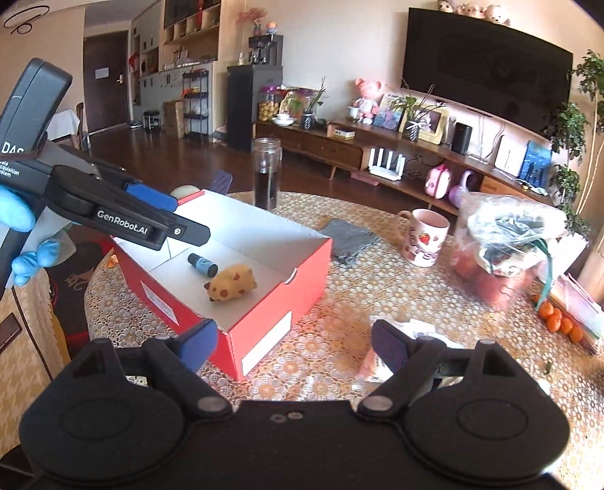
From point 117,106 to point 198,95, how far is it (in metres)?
2.67

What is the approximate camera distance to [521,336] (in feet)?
1.24

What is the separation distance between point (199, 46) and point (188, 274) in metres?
3.70

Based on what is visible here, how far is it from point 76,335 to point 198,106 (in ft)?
9.54

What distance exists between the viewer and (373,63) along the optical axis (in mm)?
1724

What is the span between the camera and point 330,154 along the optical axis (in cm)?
202.7

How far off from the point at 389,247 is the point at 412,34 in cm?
182.2

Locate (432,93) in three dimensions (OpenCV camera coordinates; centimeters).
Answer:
(92.6, -112.2, 151.5)

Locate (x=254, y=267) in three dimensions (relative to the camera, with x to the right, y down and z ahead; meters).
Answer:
(-0.074, 0.016, 0.493)

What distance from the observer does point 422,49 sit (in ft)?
4.55

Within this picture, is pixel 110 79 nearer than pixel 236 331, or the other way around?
pixel 236 331

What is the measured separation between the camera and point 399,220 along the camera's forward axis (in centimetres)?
68.1

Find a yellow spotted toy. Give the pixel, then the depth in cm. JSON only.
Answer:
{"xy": [232, 287], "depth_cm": 40.1}

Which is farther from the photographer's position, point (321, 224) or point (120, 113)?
point (120, 113)

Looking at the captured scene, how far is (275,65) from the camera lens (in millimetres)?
2240

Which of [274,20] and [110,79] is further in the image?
[110,79]

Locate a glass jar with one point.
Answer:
(267,173)

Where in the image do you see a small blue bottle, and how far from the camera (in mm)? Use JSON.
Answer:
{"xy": [203, 265], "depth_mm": 455}

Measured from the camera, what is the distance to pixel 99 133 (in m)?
3.85

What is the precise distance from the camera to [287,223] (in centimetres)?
42.4
